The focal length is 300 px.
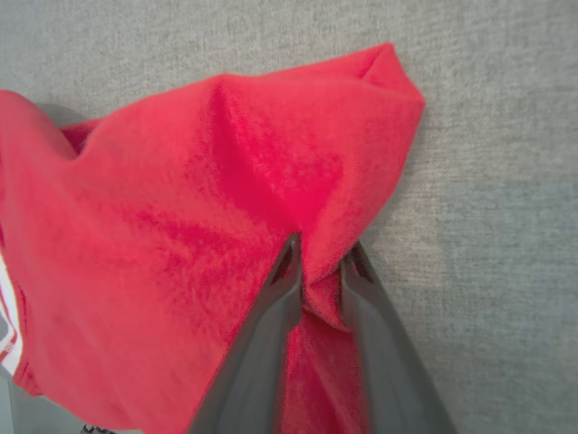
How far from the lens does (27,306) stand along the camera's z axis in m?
0.164

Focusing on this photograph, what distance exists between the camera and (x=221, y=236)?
108mm

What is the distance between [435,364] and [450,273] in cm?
3.1

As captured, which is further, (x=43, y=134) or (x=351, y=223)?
(x=43, y=134)

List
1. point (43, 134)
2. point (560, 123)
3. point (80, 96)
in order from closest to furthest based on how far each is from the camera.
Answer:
point (560, 123)
point (43, 134)
point (80, 96)

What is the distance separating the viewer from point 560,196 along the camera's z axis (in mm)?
75

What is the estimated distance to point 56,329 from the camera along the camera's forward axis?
0.149 m

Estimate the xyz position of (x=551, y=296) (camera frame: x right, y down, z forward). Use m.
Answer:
(0.074, 0.022, 0.077)

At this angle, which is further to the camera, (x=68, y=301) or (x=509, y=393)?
(x=68, y=301)

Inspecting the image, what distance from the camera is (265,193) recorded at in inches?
4.01

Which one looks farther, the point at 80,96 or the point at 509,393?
the point at 80,96

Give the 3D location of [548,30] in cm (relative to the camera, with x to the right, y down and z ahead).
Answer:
(7.1, -5.1, 7.3)

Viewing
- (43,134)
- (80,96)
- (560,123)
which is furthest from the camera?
(80,96)

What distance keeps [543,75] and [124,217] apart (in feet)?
0.470

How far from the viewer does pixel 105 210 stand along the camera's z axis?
0.382 feet

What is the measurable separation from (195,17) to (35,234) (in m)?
0.115

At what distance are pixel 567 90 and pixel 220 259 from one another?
11.6 cm

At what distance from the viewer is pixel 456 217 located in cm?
8.6

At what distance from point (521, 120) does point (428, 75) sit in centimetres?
2.9

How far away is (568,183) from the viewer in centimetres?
7.3

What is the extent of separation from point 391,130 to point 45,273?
15.5cm

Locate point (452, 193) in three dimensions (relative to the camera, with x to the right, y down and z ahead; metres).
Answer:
(0.049, -0.007, 0.086)

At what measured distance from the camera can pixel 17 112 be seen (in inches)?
5.34
